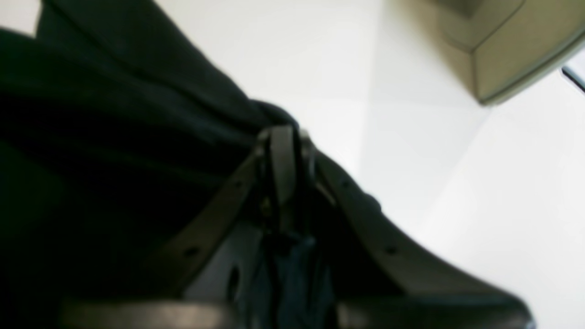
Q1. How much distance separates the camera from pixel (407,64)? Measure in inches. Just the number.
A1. 12.9

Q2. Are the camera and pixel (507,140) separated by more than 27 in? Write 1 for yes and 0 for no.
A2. 0

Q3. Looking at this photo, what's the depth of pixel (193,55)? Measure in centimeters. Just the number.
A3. 20.6

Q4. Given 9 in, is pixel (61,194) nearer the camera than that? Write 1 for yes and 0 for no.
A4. 1

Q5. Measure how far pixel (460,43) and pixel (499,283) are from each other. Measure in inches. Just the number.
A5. 13.4

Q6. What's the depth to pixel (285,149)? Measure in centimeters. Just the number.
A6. 10.3

